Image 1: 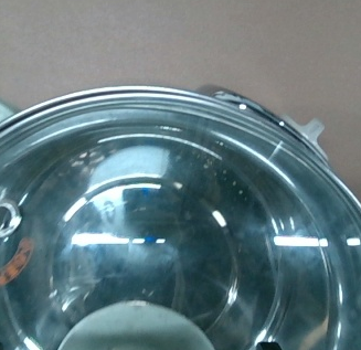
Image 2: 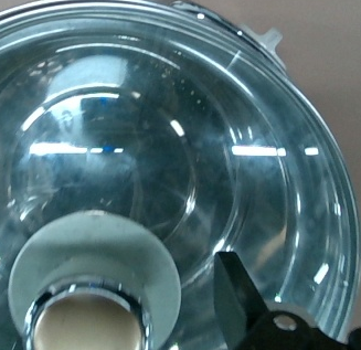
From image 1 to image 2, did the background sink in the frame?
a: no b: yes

a

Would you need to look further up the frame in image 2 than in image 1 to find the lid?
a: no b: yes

b

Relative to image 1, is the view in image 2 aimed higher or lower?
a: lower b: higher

a

